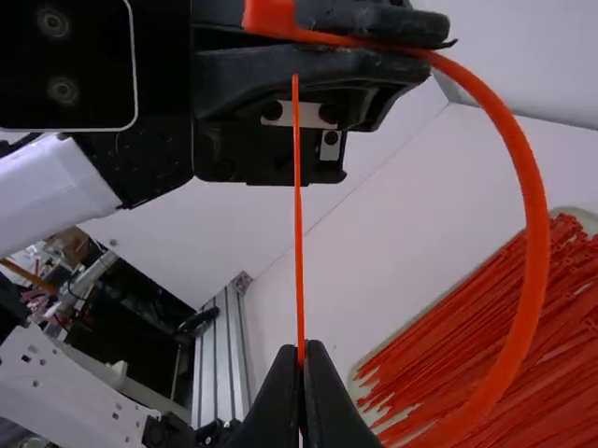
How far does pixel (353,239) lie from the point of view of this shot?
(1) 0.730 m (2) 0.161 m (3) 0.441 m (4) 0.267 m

1

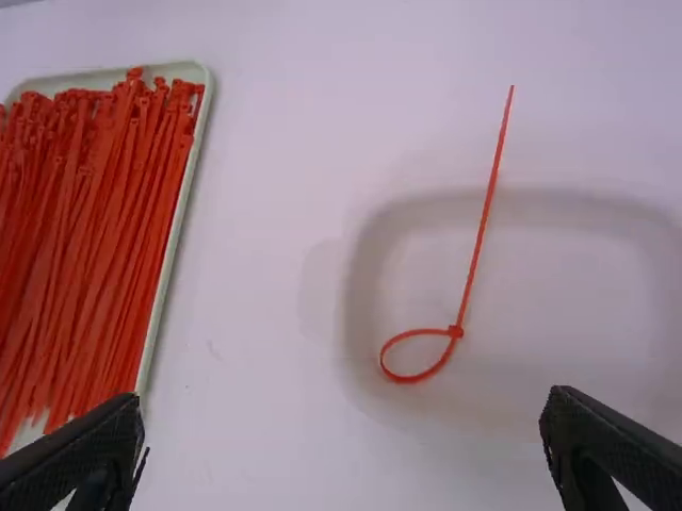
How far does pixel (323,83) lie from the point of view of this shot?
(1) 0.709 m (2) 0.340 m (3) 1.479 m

2

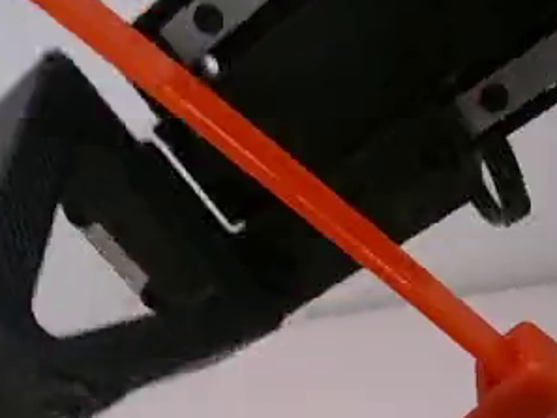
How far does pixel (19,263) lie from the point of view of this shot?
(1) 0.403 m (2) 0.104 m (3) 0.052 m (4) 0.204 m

2

